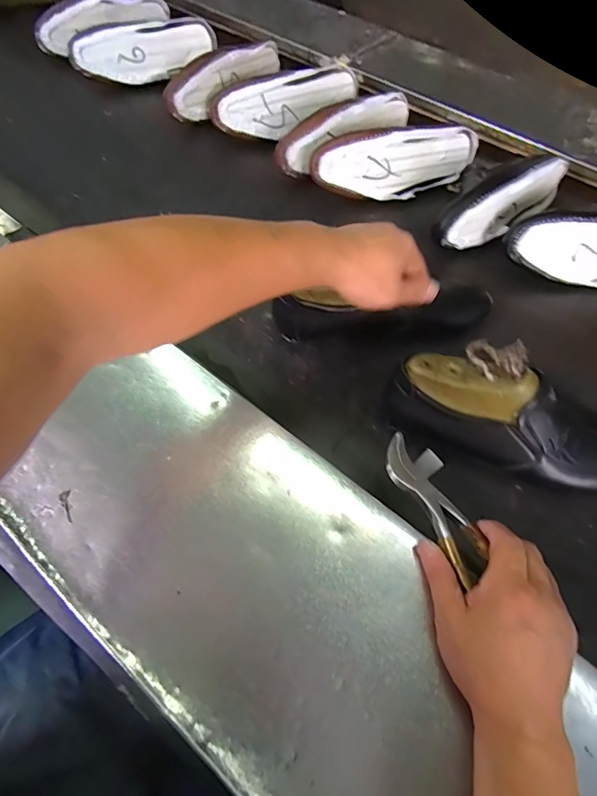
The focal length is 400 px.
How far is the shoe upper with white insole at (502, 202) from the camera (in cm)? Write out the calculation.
Opposite edges: (437, 240), (565, 162)
Physical span ≈ 21.5 cm
Span in pixels = √((565 − 437)² + (240 − 162)²) = 150 px
Distance = focal length × physical span ÷ span in pixels = 400 × 21.5 ÷ 150 = 57.3 cm
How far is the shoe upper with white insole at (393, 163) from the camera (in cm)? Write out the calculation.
Opposite edges: (309, 171), (474, 157)
Physical span ≈ 25.9 cm
Span in pixels = √((474 − 309)² + (171 − 157)²) = 166 px
Distance = focal length × physical span ÷ span in pixels = 400 × 25.9 ÷ 166 = 62.4 cm
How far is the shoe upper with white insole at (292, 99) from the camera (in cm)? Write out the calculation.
Opposite edges: (212, 123), (358, 85)
Physical span ≈ 26.3 cm
Span in pixels = √((358 − 212)² + (123 − 85)²) = 151 px
Distance = focal length × physical span ÷ span in pixels = 400 × 26.3 ÷ 151 = 69.7 cm
